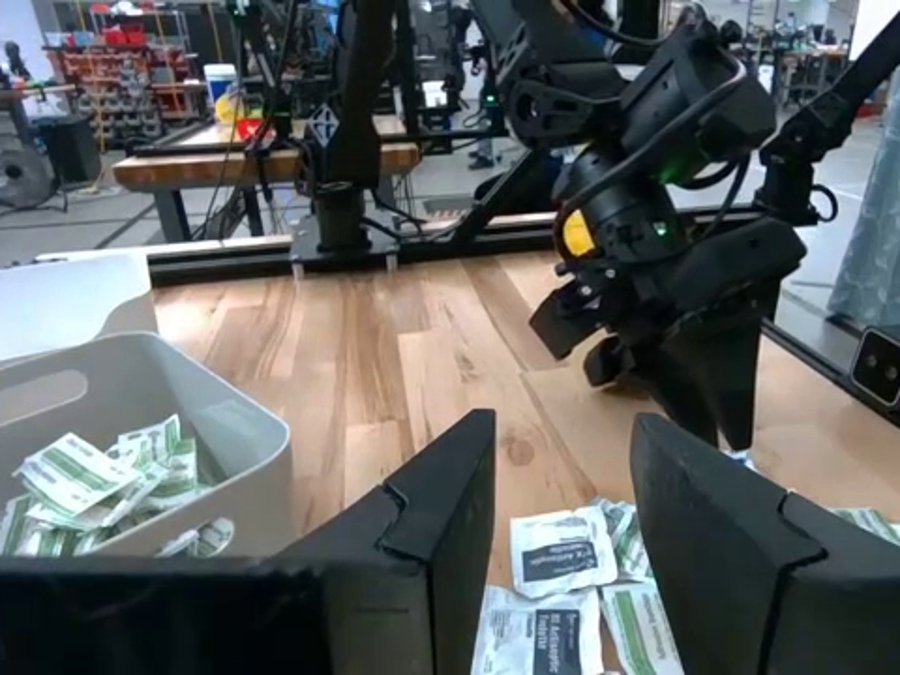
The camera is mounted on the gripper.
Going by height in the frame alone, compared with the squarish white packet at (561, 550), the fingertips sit higher.
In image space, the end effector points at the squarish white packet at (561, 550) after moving down.
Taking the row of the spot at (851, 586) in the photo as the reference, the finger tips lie above it.
